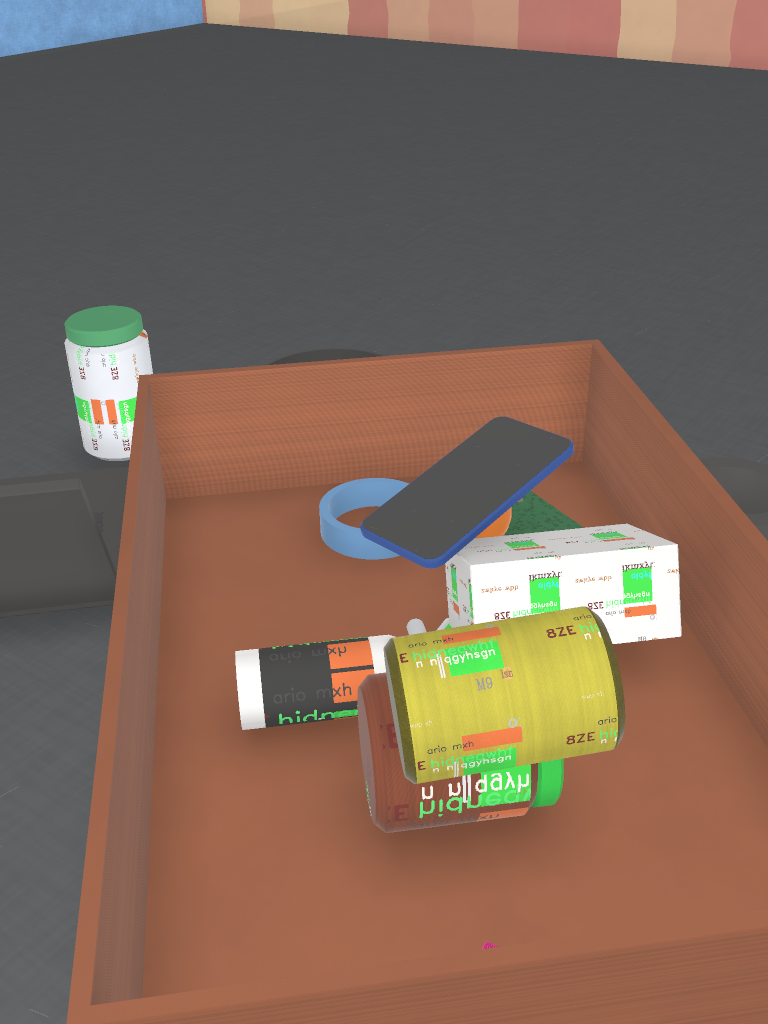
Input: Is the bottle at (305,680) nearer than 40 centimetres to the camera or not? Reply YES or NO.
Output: NO.
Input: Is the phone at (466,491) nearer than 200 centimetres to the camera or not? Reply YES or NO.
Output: YES.
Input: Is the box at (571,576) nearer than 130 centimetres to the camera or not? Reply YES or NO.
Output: YES.
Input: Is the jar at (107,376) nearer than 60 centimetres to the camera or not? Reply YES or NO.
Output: NO.
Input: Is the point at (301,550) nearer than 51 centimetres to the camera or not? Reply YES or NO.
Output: NO.
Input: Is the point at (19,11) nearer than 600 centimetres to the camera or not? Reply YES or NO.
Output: YES.
